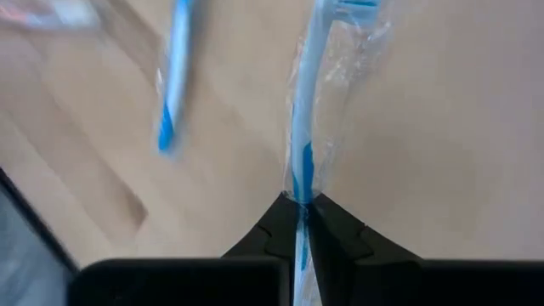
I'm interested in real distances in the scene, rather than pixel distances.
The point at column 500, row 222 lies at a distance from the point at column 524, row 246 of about 1.3 centimetres.
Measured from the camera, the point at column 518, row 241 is 11.8 centimetres away.
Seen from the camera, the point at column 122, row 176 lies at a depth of 19.5 centimetres.
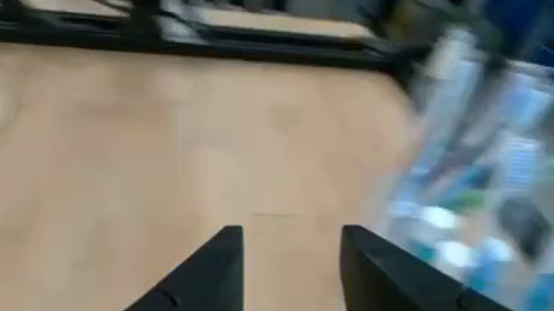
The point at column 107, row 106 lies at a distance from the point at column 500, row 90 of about 39.3 centimetres.
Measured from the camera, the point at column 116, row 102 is 55.2 centimetres away.
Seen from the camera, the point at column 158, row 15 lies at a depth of 65.3 centimetres.
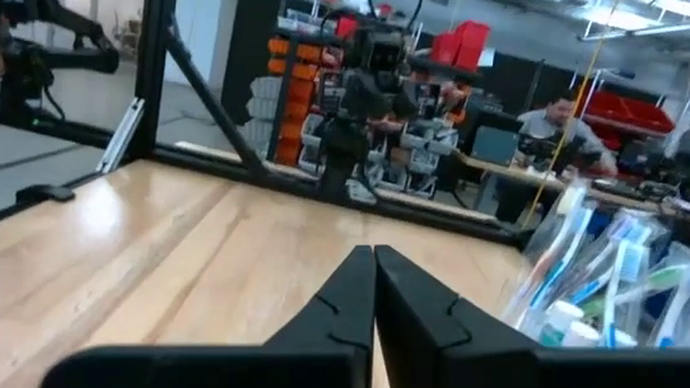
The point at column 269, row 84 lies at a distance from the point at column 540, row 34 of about 330.2 centimetres.
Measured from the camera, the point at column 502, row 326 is 6.5 centimetres away.
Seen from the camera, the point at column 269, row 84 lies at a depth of 286.7 centimetres.
